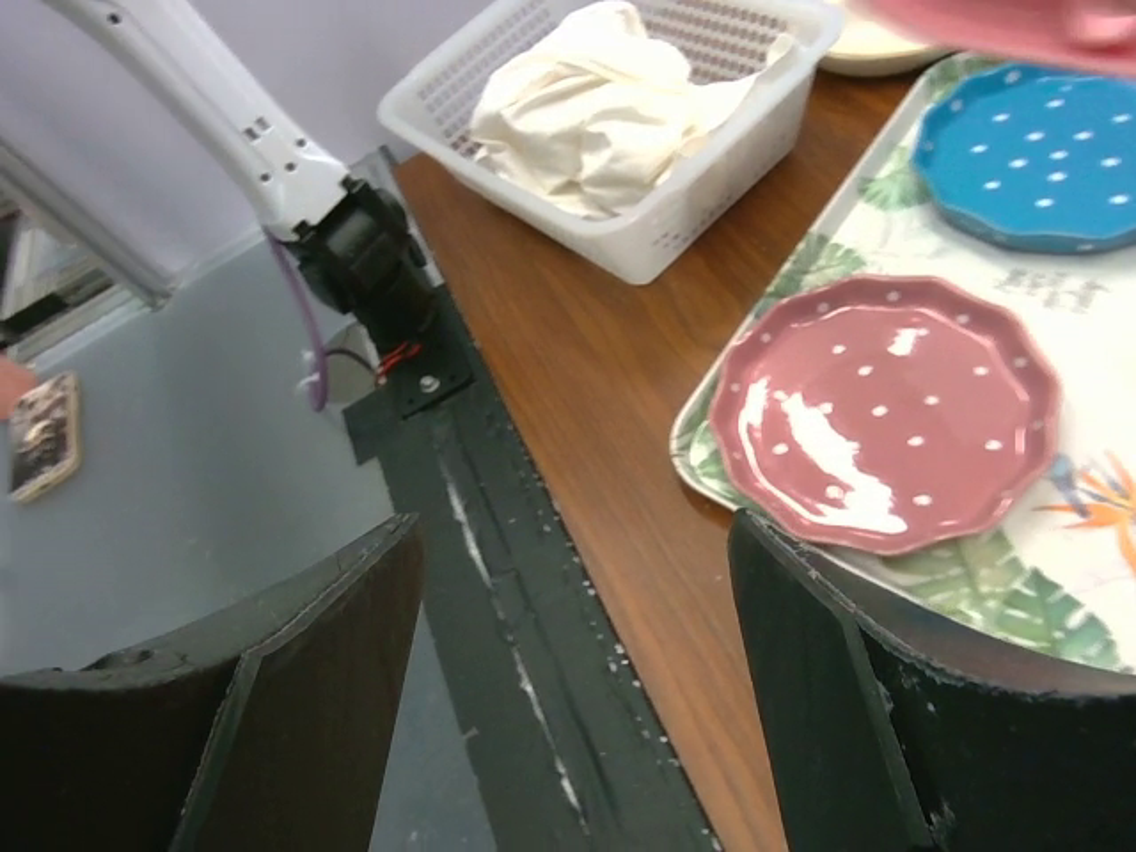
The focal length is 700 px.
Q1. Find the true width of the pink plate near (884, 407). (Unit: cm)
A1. 19.3 cm

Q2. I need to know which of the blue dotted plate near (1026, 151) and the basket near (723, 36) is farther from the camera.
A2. The basket

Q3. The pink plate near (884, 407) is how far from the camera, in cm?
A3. 43.1 cm

